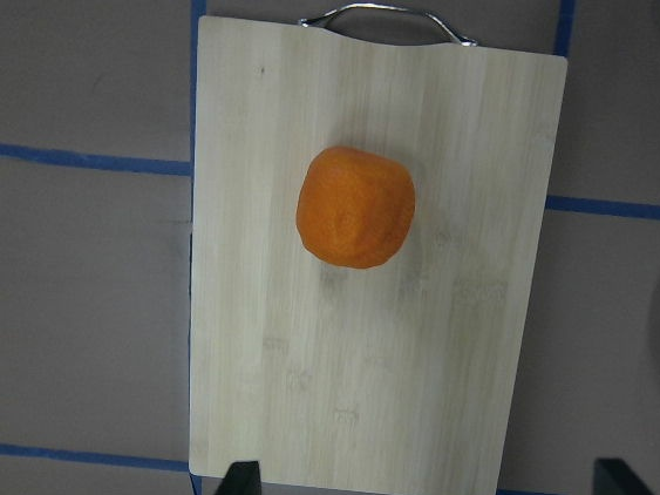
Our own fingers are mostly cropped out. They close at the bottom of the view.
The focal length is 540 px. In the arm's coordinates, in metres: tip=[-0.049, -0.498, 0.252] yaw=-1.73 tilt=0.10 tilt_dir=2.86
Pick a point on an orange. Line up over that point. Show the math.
Orange: at (355, 205)
Going straight down, the gripper lands at: (401, 290)
Error right in the picture: about -0.027 m
Error up in the picture: about 0.069 m
Picture right, in the arm's axes = (cos(yaw), sin(yaw)) = (cos(-1.73), sin(-1.73)) = (-0.159, -0.987)
Picture up, in the arm's axes = (-sin(yaw), cos(yaw)) = (0.987, -0.159)
Move = error right * picture right + error up * picture up = -0.027 * (-0.159, -0.987) + 0.069 * (0.987, -0.159) = (0.072, 0.016) m
New position = tip + move = (-0.049, -0.498) + (0.072, 0.016) = (0.023, -0.482) m
Length of the move = sqrt(0.072^2 + 0.016^2) = 0.074 m
Lined up to begin with (within 0.02 m)? 0.074 >= 0.02, so no
